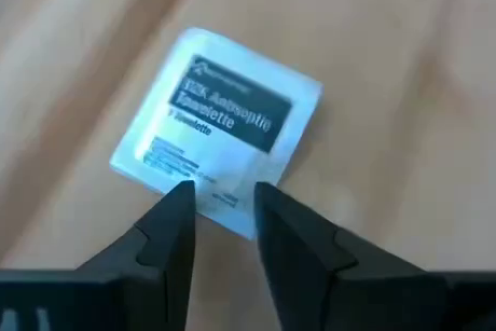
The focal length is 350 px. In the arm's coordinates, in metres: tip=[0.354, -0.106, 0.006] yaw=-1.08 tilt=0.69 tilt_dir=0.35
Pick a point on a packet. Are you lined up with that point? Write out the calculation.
Packet: at (217, 132)
Going straight down, the gripper lands at: (230, 200)
Error right in the picture ≈ -0.004 m
Error up in the picture ≈ 0.022 m
Picture right, in the arm's axes = (cos(yaw), sin(yaw)) = (cos(-1.08), sin(-1.08)) = (0.471, -0.882)
Picture up, in the arm's axes = (-sin(yaw), cos(yaw)) = (0.882, 0.471)
Move = error right × picture right + error up × picture up = -0.004 × (0.471, -0.882) + 0.022 × (0.882, 0.471) = (0.018, 0.014) m
Target = tip + move = (0.354, -0.106) + (0.018, 0.014) = (0.372, -0.092) m
Distance to move = √(0.018² + 0.014²) = 0.023 m
Lined up (within 0.02 m)? 0.023 ≥ 0.02, so no
